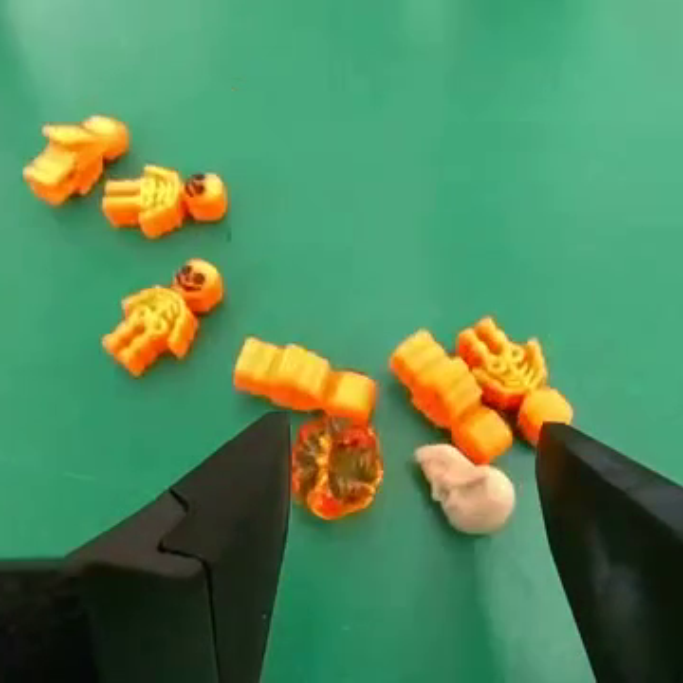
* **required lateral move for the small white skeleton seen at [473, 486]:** right
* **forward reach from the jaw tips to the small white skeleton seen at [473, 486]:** 0.024 m
